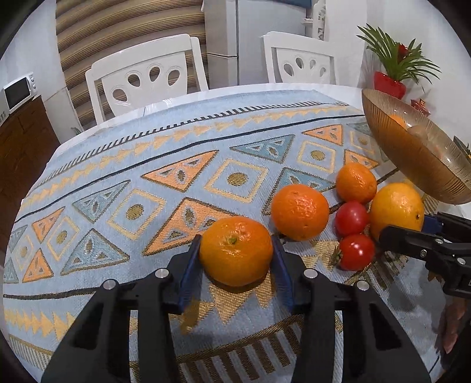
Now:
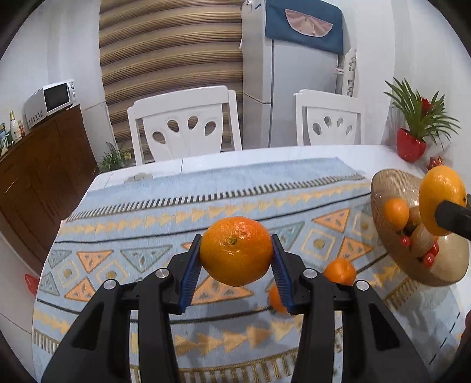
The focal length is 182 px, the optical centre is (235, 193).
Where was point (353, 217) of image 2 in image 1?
[347, 133]
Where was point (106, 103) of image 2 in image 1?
[67, 88]
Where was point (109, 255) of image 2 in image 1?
[61, 213]
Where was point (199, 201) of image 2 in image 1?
[162, 130]
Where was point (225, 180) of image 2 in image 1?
[192, 111]
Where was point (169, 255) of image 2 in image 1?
[126, 191]
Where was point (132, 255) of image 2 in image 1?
[83, 205]
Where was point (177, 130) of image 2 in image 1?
[138, 84]
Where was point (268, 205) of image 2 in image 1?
[245, 121]
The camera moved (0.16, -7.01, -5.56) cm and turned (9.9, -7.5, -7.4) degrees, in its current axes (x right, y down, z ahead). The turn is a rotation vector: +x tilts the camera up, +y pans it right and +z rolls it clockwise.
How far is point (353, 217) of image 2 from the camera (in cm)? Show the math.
Match in image 1: (347, 133)
Lens distortion: too large to triangulate
Depth by eye ≈ 26.6 cm
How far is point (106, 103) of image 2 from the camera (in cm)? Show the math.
Match in image 1: (67, 88)
Lens distortion: too large to triangulate
Depth by eye ≈ 119.8 cm
